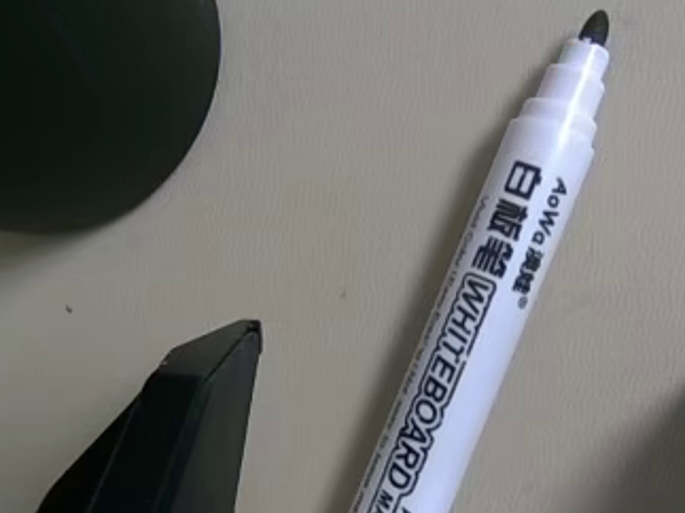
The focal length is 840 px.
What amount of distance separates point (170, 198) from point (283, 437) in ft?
0.147

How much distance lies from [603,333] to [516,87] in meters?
0.041

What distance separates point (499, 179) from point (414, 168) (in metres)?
0.017

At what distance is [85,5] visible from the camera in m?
0.102

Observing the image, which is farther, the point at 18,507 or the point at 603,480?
the point at 18,507

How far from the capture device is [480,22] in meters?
0.134

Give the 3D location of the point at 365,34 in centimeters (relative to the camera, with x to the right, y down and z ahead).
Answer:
(0.4, -3.6, 13.8)

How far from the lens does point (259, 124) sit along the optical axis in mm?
142

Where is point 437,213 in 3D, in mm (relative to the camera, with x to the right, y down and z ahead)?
(15, -7, 134)

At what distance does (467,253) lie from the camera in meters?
0.123

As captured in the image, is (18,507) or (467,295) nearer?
(467,295)

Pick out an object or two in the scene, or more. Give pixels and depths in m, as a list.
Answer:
- marker (454, 352): 0.121 m

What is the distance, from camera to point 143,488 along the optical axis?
89 mm

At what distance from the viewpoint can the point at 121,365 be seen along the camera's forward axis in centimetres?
14.5

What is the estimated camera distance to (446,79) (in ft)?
0.442

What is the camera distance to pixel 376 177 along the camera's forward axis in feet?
0.448
